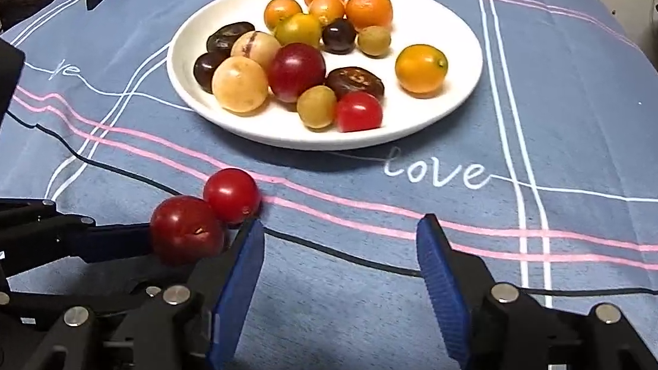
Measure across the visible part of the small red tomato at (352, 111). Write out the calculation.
Real span ≈ 2.8 cm
Endpoints: (335, 114), (381, 108)
Apparent span = √((381 - 335)² + (114 - 108)²) = 46 px
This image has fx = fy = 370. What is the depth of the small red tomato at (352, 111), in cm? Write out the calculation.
Depth = focal length × real span / apparent span = 370 × 2.8 / 46 = 22.5 cm
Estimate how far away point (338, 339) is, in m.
0.148
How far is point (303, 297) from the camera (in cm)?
16.3
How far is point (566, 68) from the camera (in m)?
0.297
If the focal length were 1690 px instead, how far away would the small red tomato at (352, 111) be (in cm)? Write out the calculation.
Depth = focal length × real span / apparent span = 1690 × 2.8 / 46 = 102.9 cm
